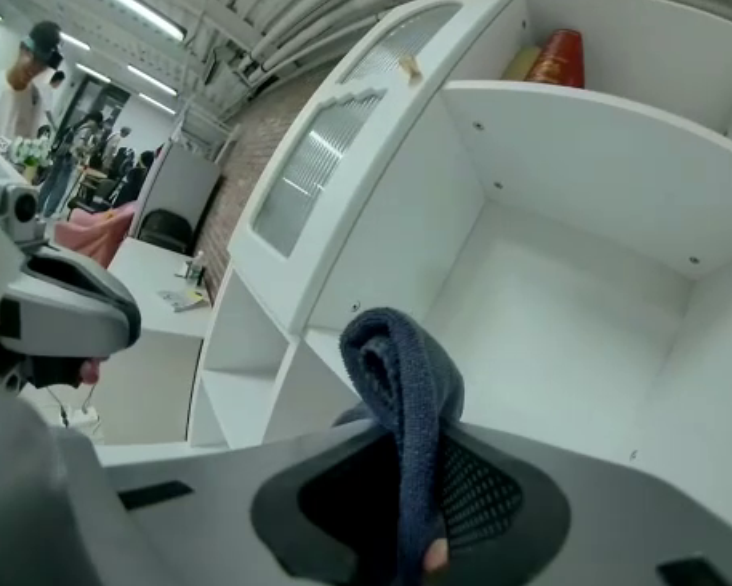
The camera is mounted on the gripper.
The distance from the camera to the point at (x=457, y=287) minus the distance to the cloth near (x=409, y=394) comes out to 32.6cm.
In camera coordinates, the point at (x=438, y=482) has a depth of 7.8cm.
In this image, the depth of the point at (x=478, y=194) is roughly 37.4cm.
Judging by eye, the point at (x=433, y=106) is 23.1cm from the camera.
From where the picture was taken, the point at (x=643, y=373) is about 18.7cm away.
